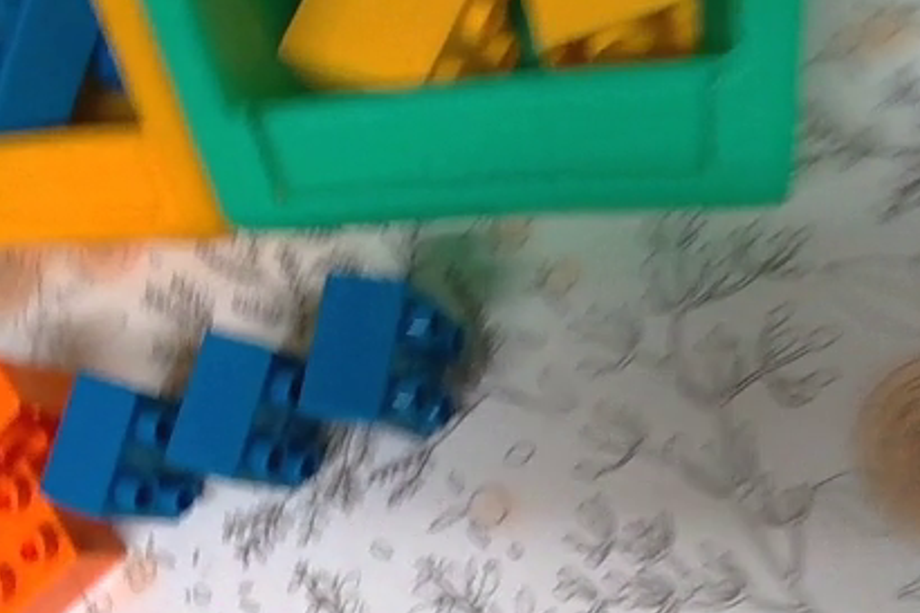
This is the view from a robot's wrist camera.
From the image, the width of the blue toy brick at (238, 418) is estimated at 3 cm.
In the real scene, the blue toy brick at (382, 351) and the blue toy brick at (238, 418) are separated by 4 cm, point to point.
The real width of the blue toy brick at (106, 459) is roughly 4 cm.
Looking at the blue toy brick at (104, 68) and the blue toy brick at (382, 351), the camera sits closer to the blue toy brick at (382, 351).
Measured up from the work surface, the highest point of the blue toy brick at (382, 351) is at 3 cm.
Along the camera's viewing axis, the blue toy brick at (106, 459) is 20 cm out.
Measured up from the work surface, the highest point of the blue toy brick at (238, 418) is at 3 cm.
